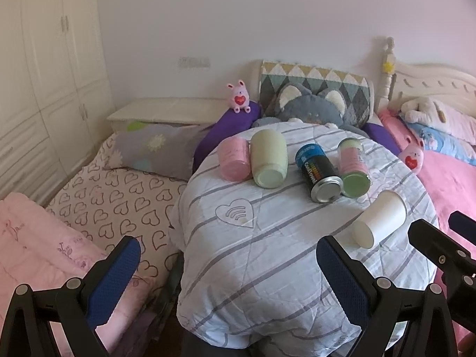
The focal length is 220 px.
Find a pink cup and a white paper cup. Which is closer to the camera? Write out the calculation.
Pink cup: at (232, 150), depth: about 41.6 cm
White paper cup: at (380, 221), depth: about 26.1 cm
Comparison: 26.1 < 41.6
Closer to the camera: white paper cup
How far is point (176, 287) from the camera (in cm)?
82.4
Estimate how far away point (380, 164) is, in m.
0.46
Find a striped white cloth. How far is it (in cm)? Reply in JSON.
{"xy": [253, 282], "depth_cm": 26.5}
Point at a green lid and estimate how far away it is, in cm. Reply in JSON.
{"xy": [356, 181], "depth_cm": 35.4}
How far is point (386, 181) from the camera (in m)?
0.41
